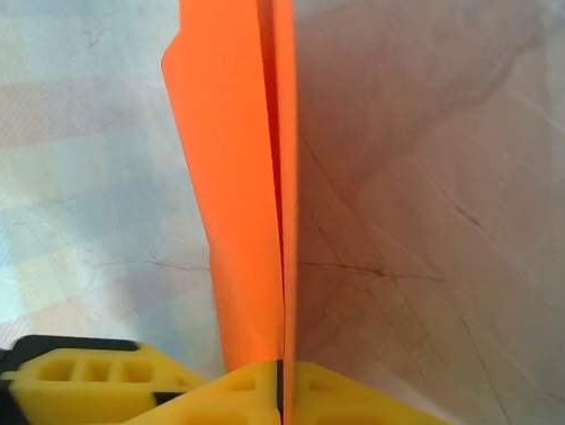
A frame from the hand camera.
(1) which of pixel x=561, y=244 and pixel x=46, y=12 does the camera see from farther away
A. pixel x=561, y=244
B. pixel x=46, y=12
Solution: B. pixel x=46, y=12
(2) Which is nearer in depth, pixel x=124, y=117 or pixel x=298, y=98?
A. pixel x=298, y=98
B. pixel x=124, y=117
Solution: A. pixel x=298, y=98
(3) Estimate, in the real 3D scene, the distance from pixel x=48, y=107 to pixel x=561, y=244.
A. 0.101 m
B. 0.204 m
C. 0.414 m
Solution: B. 0.204 m
